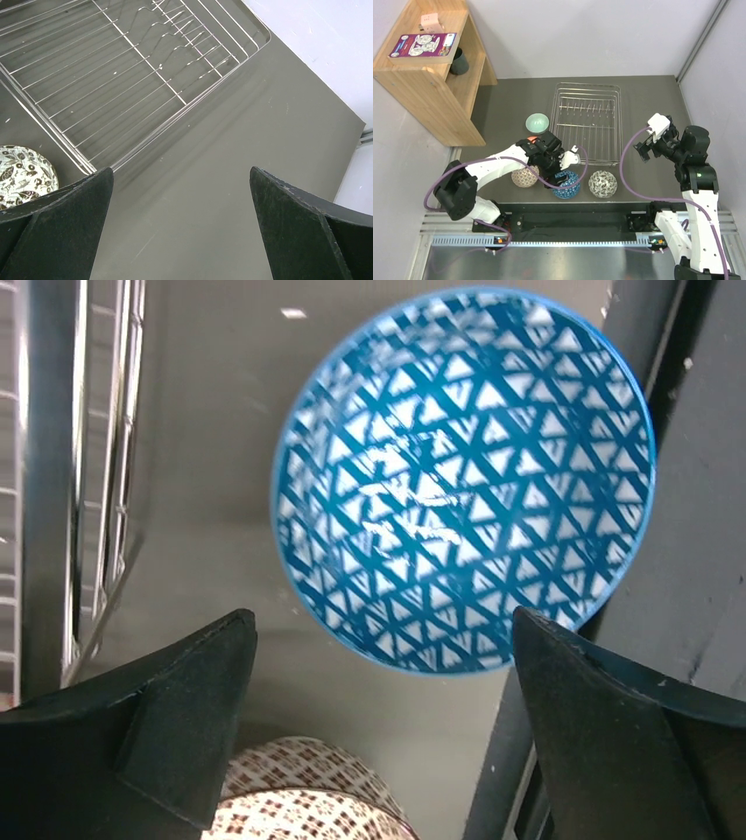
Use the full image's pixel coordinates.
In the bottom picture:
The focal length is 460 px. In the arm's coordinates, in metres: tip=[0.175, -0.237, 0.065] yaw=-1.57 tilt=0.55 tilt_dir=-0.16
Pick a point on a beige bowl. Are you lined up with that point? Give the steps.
Beige bowl: pixel (306, 794)
Spot straight below the gripper: (377, 594)
Offset right in the image ≈ -0.029 m
Offset up in the image ≈ -0.065 m
Image right, in the arm's axes = (cos(yaw), sin(yaw)) = (cos(-1.57), sin(-1.57)) = (0.001, -1.000)
Image up, in the arm's axes = (-sin(yaw), cos(yaw)) = (1.000, 0.001)
Move = offset right · image right + offset up · image up = -0.029 · (0.001, -1.000) + (-0.065) · (1.000, 0.001) = (-0.065, 0.029) m
Target = tip + move = (0.175, -0.237) + (-0.065, 0.029) = (0.110, -0.208) m
Distance to move = √((-0.065)² + 0.029²) = 0.071 m
Lined up (within 0.02 m)? 0.071 ≥ 0.02, so no
